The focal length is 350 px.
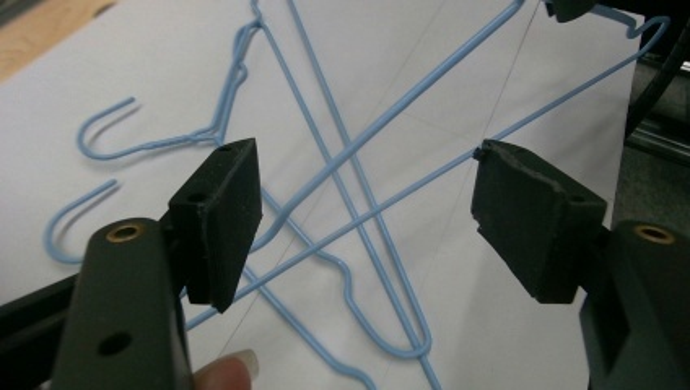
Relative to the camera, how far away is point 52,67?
1.042 feet

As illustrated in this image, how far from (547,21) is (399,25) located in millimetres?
156

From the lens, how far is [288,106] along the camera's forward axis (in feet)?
0.998

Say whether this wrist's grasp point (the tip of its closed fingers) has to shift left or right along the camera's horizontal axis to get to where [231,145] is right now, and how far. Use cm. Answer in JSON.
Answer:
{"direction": "left", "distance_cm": 3.8}

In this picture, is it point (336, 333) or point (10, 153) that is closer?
point (336, 333)

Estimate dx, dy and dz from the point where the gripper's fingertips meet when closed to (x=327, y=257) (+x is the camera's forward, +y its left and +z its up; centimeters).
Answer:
(13.0, 1.6, -4.7)

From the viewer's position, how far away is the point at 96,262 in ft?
0.214

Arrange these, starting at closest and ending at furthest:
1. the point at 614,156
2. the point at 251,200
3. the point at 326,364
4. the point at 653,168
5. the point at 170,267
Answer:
1. the point at 170,267
2. the point at 251,200
3. the point at 326,364
4. the point at 614,156
5. the point at 653,168

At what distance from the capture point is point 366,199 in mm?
263

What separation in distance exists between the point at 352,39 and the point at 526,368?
12.21 inches

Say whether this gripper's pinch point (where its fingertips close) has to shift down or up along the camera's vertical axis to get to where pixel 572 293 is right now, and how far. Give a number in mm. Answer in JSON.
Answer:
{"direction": "down", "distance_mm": 28}

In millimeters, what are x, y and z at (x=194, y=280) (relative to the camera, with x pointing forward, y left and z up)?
(81, 35, -20)

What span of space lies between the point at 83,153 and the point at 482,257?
0.992 ft

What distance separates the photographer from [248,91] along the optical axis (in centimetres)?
31.1

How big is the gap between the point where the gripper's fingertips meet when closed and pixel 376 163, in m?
0.173

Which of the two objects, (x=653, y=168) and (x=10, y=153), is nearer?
(x=10, y=153)

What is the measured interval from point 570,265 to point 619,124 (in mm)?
301

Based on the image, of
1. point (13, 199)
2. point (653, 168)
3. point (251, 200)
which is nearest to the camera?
point (251, 200)

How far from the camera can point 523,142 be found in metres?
0.293

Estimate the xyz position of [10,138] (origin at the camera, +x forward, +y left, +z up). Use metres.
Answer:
(0.278, 0.264, 0.045)

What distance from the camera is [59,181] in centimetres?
26.1

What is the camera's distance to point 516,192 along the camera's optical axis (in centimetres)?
9.1

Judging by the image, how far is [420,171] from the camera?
27.7cm

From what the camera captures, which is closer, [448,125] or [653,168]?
[448,125]

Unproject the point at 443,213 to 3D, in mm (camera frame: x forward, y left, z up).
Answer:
(259, -72, -14)

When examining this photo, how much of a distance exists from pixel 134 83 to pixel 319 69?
0.165m

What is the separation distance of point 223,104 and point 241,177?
9.17 inches
